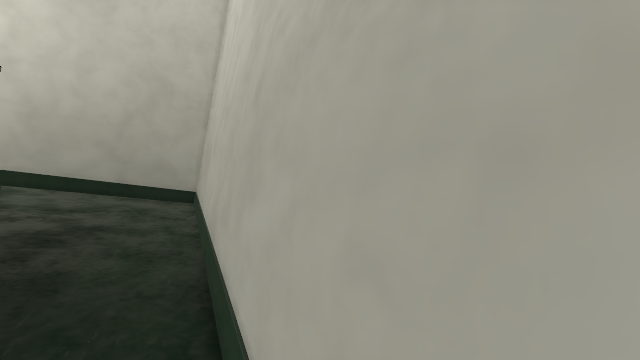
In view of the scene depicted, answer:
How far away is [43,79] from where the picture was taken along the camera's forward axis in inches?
82.22

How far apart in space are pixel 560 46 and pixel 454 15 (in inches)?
3.50

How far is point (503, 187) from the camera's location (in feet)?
0.518

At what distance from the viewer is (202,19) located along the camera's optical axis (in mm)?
2546

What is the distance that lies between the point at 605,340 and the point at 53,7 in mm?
3272

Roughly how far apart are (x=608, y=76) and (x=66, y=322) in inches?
42.11

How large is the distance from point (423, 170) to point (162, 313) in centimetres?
91.3

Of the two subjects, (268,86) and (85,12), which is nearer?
(268,86)

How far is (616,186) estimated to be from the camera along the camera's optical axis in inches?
4.62

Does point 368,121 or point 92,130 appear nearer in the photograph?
point 368,121

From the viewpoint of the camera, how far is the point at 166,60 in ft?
8.022

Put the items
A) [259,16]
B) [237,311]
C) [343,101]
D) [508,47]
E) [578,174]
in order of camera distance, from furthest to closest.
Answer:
1. [259,16]
2. [237,311]
3. [343,101]
4. [508,47]
5. [578,174]

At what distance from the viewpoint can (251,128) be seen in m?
0.806

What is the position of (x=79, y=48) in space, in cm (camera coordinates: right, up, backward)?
(-196.0, 107.2, -216.7)

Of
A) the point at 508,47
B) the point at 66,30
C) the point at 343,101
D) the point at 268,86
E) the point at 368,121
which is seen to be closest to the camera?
the point at 508,47

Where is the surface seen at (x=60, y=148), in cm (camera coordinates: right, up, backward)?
(-212.0, 25.7, -217.2)

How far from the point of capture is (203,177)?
2148 millimetres

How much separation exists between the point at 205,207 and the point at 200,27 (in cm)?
190.3

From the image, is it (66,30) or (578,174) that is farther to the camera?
(66,30)

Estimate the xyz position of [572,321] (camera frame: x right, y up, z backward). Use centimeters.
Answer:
(11.7, -6.6, -12.3)

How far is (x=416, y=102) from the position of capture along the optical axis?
229 millimetres

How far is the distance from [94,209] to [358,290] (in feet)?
7.281

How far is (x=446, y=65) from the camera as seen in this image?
0.680 feet
